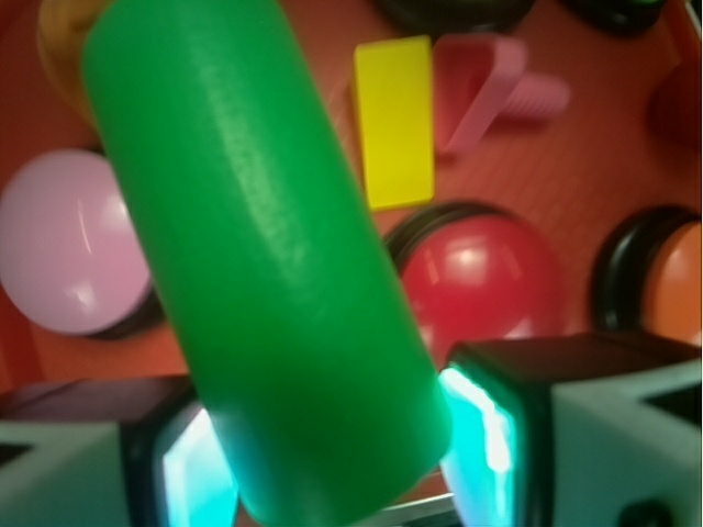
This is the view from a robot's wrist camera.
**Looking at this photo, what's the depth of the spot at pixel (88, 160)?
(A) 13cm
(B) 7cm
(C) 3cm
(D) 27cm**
(A)

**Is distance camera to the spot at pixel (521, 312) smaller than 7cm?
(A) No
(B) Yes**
(A)

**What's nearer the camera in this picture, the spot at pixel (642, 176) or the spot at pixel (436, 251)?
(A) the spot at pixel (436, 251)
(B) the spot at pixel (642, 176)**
(A)

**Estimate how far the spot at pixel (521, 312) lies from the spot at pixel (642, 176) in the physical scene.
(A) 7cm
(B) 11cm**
(B)

